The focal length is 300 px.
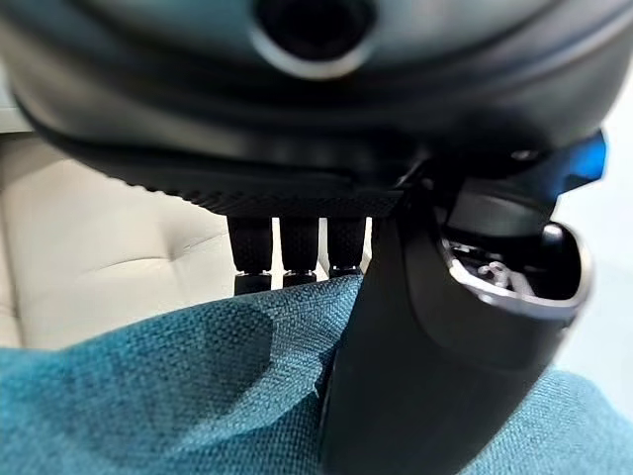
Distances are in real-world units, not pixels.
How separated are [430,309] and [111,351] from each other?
0.291 ft

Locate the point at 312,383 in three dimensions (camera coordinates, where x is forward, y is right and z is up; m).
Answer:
(0.101, -0.006, -0.045)

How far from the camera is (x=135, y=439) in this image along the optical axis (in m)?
0.081

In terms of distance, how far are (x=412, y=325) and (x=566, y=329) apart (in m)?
0.034

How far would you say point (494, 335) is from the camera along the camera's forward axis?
63 mm

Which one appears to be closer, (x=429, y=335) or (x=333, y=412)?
(x=429, y=335)

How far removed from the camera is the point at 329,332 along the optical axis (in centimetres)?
10.6

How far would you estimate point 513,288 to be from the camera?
6.2 centimetres

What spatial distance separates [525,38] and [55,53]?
71mm

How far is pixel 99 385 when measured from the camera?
81 mm

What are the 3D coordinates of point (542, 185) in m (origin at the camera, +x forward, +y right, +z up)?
(0.062, 0.044, 0.013)

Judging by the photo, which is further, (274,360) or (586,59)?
(274,360)

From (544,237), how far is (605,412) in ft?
0.541

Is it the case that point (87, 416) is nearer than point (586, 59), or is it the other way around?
point (586, 59)

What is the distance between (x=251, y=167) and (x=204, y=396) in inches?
2.75

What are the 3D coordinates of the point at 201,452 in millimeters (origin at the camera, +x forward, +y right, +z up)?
(87, -37, -59)

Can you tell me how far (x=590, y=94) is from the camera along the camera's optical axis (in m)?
0.053

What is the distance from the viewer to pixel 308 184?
0.064 meters

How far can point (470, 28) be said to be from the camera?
0.146 feet

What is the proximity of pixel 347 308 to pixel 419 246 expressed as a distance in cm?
5.5

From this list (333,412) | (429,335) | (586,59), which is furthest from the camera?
(333,412)

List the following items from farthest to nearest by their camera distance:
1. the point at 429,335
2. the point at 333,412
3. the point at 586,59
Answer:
1. the point at 333,412
2. the point at 429,335
3. the point at 586,59

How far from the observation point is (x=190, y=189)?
71 millimetres
